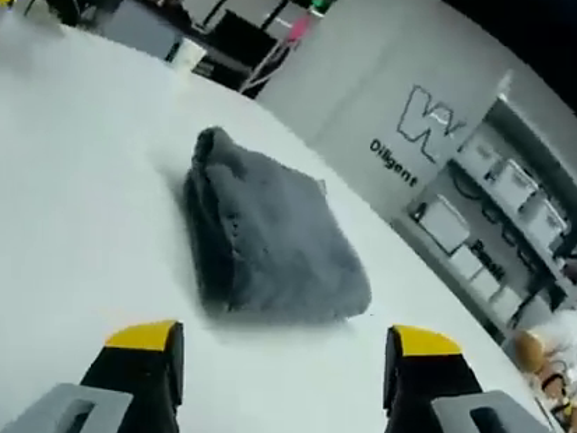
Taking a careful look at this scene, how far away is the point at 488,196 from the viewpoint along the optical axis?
2144mm

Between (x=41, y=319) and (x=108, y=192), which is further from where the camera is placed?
(x=108, y=192)

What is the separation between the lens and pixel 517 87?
6.214 feet

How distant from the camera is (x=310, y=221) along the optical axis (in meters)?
0.279

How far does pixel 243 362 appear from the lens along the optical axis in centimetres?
18.1

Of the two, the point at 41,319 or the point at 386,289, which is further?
the point at 386,289

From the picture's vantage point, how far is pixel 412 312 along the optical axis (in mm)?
473

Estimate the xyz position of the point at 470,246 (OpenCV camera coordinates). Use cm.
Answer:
(160.7, 29.5, 225.7)

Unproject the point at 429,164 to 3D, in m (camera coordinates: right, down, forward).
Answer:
(1.235, -0.435, 2.341)

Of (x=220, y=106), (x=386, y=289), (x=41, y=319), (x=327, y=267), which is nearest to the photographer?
(x=41, y=319)

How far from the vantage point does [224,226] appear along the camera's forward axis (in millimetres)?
209

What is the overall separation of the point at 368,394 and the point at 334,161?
8.355ft

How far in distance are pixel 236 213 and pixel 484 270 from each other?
7.622ft

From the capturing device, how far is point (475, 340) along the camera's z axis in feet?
2.079

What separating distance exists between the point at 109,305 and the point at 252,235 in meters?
0.104

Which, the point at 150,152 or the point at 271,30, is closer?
the point at 150,152

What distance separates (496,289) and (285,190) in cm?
238.9

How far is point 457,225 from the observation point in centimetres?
195.1

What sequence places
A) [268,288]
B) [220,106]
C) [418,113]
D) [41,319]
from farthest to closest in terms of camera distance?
[418,113] → [220,106] → [268,288] → [41,319]

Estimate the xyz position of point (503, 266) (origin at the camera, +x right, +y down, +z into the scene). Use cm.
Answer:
(194.4, 49.0, 213.1)

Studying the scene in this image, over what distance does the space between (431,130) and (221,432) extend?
267.1 centimetres

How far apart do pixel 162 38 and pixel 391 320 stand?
2.234 metres

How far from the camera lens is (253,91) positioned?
2690 millimetres
